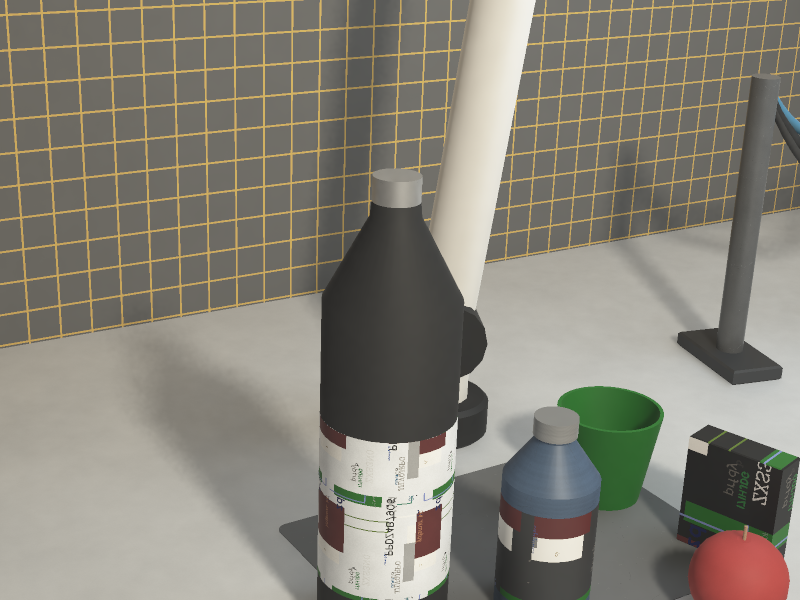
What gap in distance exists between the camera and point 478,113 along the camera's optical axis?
41.36 inches

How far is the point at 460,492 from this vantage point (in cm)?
107.1

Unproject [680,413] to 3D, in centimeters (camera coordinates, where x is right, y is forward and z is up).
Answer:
(25.7, 122.3, -10.4)

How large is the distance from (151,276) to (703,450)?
62.7 cm

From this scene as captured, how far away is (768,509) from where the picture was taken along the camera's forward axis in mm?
954

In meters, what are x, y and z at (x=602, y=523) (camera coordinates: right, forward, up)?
(0.157, 1.034, -0.173)

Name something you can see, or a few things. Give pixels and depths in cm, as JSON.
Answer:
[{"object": "box", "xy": [736, 488], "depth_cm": 96.7}, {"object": "bottle", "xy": [388, 406], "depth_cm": 80.2}]

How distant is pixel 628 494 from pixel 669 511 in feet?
0.120

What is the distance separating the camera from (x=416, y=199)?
791 millimetres

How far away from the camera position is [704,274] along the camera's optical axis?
5.181ft

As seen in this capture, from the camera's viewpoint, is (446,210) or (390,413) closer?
(390,413)

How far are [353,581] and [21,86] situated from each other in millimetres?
623

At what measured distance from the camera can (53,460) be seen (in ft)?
3.602

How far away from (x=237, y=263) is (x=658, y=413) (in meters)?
0.534

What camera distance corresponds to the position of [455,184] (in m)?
1.074

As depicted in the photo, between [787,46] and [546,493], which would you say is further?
[787,46]

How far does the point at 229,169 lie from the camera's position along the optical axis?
1370 millimetres
